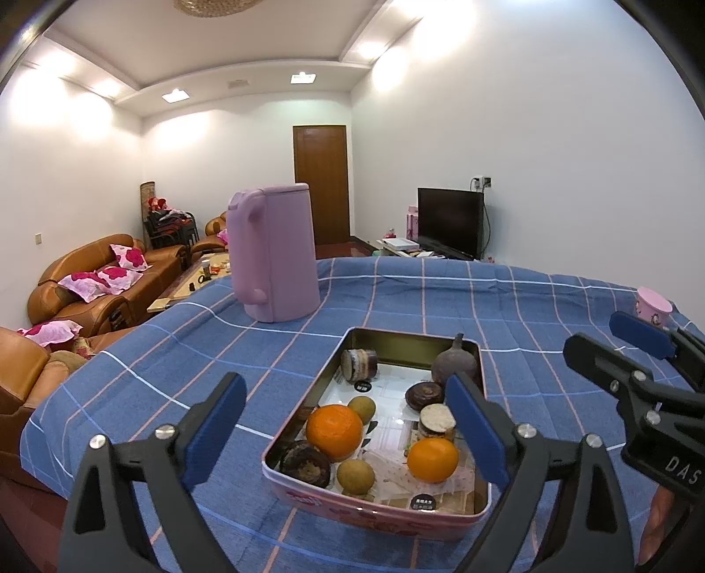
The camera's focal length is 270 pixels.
Estimate the distance that separates the pink kettle near <275, 253> and point <335, 239>. Give it in cm.
=> Roughly 422 cm.
Tell me whether the pink kettle near <275, 253> is closer to the camera than the dark stemmed fruit near <454, 365>. Yes or no?
=> no
What is the depth separation between point <359, 74> and point <319, 217>, the farther of the two? Give it in cm.
=> by 143 cm
Would point <142, 151> be farther from the viewpoint than the tin near <304, 410>? Yes or no?
=> yes
Which of point <379, 210> and point <335, 239> is the camera farther from?
=> Looks like point <335, 239>.
Let me know the depth of point <369, 106>. Give it in cm.
=> 297 cm from the camera.
Need depth of point <180, 124> from the camera. Give it in cm.
=> I'd say 303 cm.
what is distance between the tin near <304, 410> and the dark stemmed fruit near <454, 365>
Give it in cm.
=> Around 14 cm, point to point.
